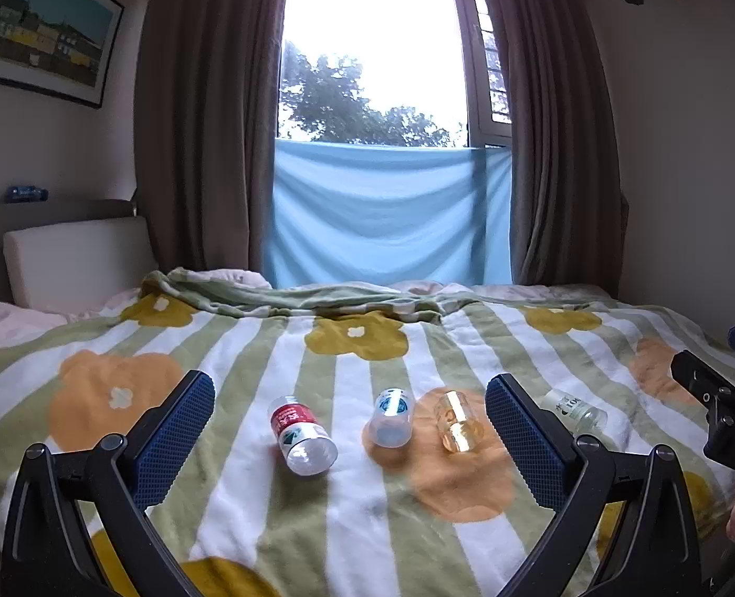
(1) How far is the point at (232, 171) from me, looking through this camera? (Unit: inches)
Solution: 41 inches
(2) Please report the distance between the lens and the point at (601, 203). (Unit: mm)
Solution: 1140 millimetres
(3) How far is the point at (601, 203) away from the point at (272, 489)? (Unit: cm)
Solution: 157 centimetres
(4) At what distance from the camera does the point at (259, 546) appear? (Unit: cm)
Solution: 24 centimetres
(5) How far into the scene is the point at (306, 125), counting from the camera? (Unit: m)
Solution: 1.30 metres
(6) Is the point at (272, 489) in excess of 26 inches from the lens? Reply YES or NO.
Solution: NO
